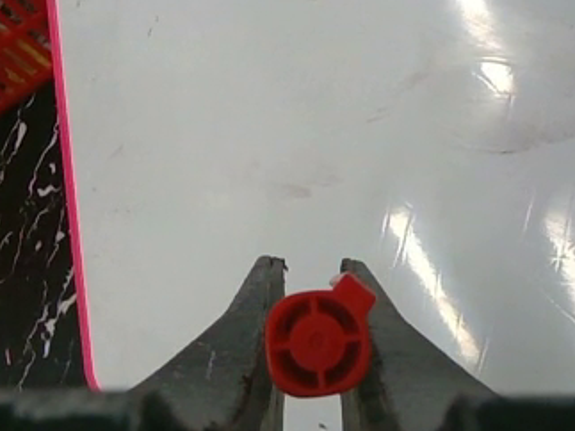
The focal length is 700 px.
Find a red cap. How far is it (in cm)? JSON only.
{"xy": [315, 333], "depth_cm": 9.3}
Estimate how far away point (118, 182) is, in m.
0.37
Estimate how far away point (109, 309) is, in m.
0.39
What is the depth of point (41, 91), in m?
0.61
